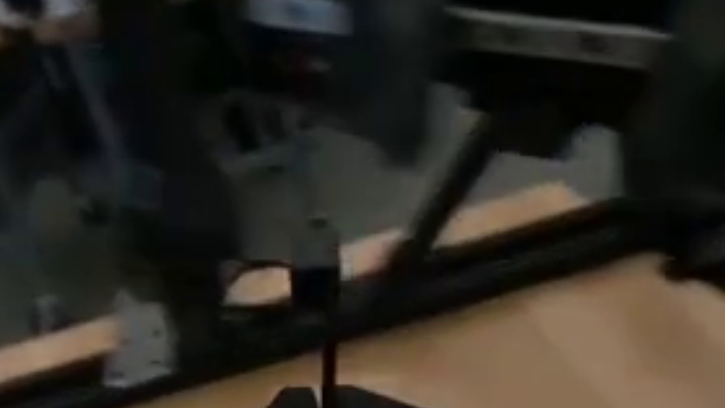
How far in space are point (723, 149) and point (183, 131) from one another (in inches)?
16.20

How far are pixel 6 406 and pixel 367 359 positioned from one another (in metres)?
0.299

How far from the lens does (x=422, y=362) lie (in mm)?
601

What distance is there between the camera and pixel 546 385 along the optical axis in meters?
0.549

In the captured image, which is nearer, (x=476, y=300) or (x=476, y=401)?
(x=476, y=401)

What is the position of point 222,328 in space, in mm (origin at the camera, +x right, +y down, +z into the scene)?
(-112, 99, 658)

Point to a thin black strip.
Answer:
[313, 336]

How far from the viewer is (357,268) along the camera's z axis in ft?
2.354

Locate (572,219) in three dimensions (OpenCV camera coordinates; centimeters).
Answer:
(16.9, 1.4, 71.5)

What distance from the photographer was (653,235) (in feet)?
2.224

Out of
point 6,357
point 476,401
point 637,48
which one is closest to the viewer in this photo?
point 637,48

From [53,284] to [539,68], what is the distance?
3.040 metres

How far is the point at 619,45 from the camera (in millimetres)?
230

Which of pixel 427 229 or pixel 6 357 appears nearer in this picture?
pixel 427 229

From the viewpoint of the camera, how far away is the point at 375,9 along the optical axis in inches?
9.09

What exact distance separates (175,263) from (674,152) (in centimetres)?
45.6

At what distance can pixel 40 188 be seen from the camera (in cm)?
362.4

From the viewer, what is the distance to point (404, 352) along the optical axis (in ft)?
2.039
